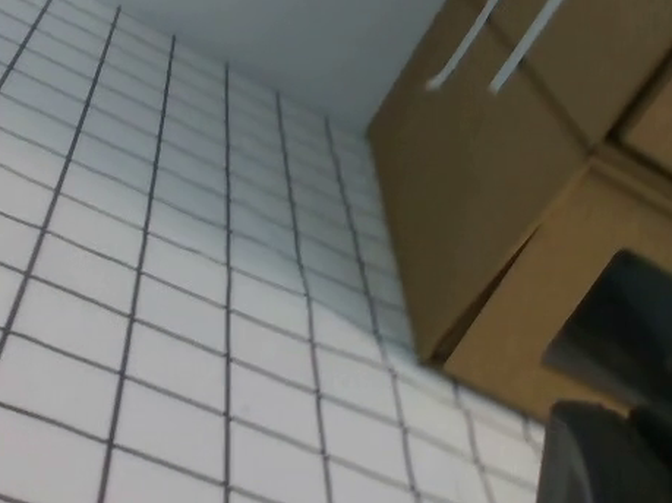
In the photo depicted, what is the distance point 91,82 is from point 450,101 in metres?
0.25

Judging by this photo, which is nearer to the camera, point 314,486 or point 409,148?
point 314,486

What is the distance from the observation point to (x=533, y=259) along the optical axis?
479 mm

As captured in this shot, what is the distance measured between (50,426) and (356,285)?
0.859ft

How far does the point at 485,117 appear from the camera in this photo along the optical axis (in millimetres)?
582

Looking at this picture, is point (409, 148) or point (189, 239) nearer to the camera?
point (189, 239)

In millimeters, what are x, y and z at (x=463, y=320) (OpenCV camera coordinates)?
(70, 39, 497)

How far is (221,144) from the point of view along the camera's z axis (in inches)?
24.15

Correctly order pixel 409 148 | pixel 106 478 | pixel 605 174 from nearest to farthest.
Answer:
pixel 106 478
pixel 605 174
pixel 409 148

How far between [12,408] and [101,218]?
0.503ft

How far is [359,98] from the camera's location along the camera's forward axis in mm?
780

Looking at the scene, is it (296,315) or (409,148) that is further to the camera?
(409,148)

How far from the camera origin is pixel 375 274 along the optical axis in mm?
568

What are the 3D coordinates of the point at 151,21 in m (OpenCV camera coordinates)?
(-0.154, -0.192, 0.740)

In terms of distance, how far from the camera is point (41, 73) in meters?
0.55

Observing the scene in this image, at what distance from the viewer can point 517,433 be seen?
496 mm

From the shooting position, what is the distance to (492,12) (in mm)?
649

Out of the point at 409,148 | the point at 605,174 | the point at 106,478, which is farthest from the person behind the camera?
the point at 409,148

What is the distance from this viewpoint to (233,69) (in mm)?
763

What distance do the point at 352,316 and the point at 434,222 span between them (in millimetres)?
111

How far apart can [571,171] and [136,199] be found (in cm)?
22.8

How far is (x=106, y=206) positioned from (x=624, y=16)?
11.50 inches

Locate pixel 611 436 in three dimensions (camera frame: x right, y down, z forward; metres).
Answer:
(0.031, 0.021, 0.104)
